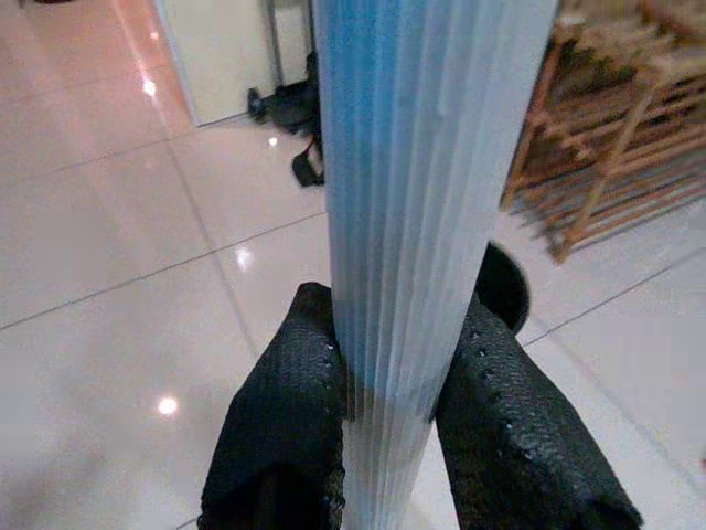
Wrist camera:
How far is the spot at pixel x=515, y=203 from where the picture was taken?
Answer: 107.8 centimeters
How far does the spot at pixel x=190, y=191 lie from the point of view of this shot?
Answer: 115.0 centimeters
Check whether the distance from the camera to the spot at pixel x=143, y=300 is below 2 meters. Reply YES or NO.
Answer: YES
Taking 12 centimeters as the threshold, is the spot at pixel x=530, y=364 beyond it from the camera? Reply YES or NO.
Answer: NO
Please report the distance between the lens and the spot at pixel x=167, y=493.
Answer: 71.4 centimeters
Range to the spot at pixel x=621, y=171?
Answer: 78.3 centimeters
